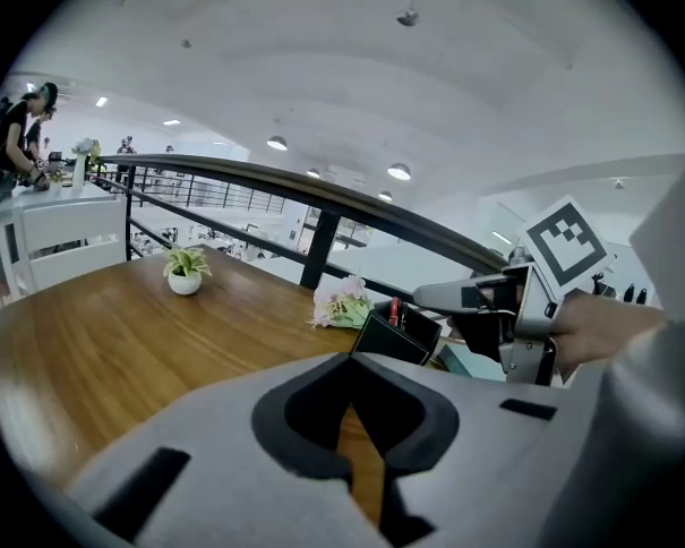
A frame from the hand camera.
1. Let me know the depth of the black pen holder at (393, 340).
Approximately 187 millimetres.
2. Looking at this photo, what's the depth of pixel (328, 297)?
Approximately 314 millimetres.
3. Pixel (444, 365) vs pixel (354, 215): is the first one nearer the camera? (yes/no)
Yes.
4. the depth at pixel (239, 288)?
Approximately 348 millimetres.
5. How far back from the lens is pixel (279, 341)?
Approximately 259 millimetres.
6. the camera and pixel (284, 189) less than 300 millimetres apart? (yes/no)
No.
7. If I drew a straight line from pixel (354, 215) to the black pen holder at (393, 340), how long would it be?
Approximately 355 millimetres.
